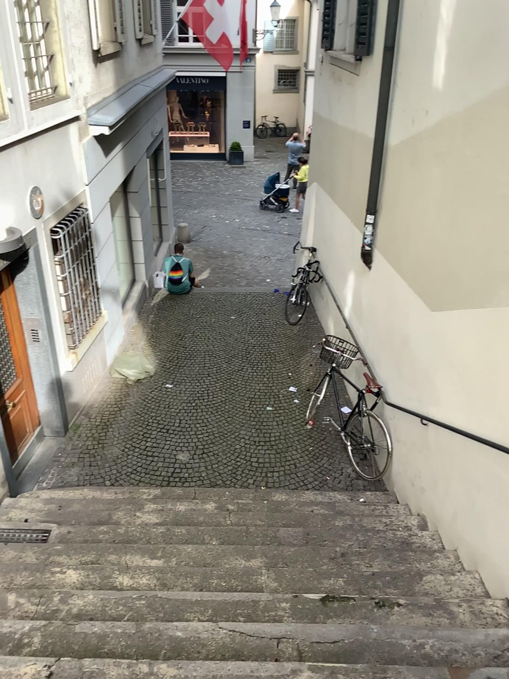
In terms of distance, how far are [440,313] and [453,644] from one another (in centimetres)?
229

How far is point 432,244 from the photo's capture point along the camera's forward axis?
4.24 m

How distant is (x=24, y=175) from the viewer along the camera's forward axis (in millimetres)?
4688

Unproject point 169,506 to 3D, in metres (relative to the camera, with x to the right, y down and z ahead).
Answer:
(-0.68, 1.42, 4.57)

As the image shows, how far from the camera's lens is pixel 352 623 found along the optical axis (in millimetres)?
2842

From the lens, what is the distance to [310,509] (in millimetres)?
4598

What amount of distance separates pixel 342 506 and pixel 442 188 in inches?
104

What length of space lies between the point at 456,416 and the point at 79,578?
2.68 m

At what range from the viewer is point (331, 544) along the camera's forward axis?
3.93 metres

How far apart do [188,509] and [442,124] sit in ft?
11.4

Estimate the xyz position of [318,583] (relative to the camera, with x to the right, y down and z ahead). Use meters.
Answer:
(0.38, 1.48, 3.33)

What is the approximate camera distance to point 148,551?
3697mm

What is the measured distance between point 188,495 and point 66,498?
1009 mm

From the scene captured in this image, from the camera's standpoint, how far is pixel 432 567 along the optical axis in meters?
3.57

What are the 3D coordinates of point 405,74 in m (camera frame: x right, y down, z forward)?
(1.25, -2.12, 4.64)

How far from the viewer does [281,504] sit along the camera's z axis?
4.72 metres

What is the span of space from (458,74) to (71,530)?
4.11 meters

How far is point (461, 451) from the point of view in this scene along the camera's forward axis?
3885 millimetres
